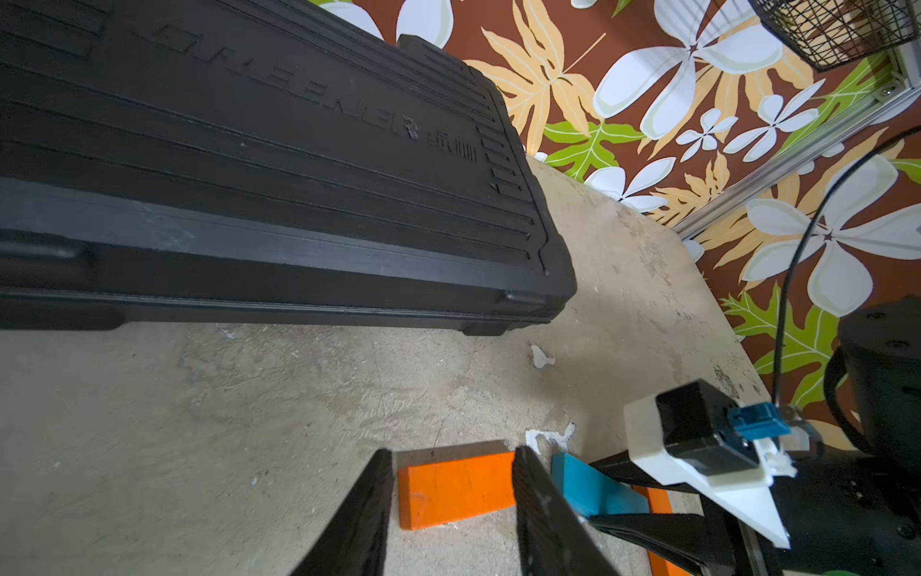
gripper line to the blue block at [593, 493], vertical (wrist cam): Down: 0.151 m.
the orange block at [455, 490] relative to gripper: Left: 0.001 m; down: 0.100 m; forward: 0.056 m.
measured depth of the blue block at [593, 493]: 0.241 m.
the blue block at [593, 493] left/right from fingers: Right: 0.101 m.
